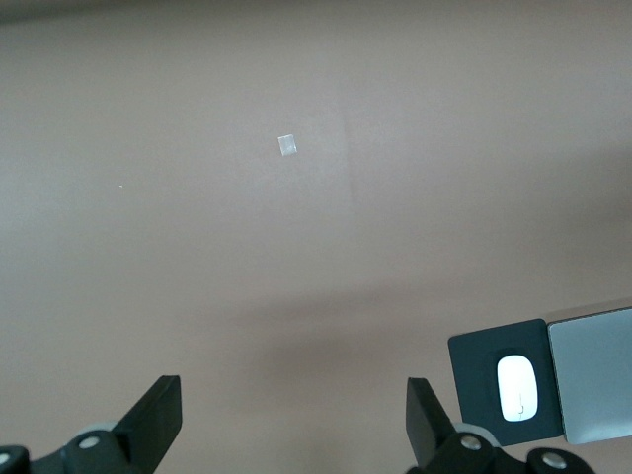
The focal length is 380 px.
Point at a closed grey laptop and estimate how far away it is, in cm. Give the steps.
Position in the image: (592, 374)
Edges: (589, 315), (608, 438)
Span in pixels = sqrt((608 - 589)^2 + (438 - 315)^2) = 124 px
Physical span ≈ 21.2 cm
Distance from the camera = focal length * physical span / span in pixels = 380 * 21.2 / 124 = 65.0 cm
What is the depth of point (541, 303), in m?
0.62
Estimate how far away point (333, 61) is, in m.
0.59
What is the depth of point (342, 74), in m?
0.59
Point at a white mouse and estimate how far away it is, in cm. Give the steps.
Position in the image: (516, 386)
Edges: (513, 355), (521, 420)
Span in pixels = sqrt((521 - 513)^2 + (420 - 355)^2) = 65 px
Physical span ≈ 11.2 cm
Distance from the camera = focal length * physical span / span in pixels = 380 * 11.2 / 65 = 65.5 cm
